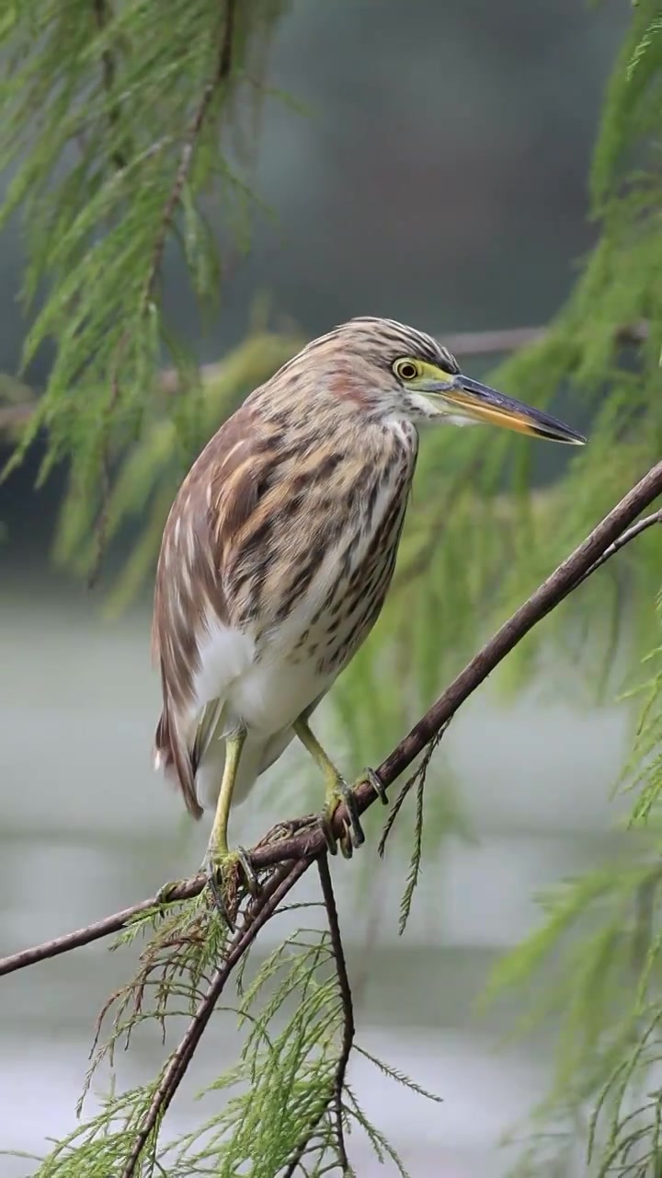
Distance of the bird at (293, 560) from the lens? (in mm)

1088 mm from the camera.

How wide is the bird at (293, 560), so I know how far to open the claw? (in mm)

Probably around 103 mm.

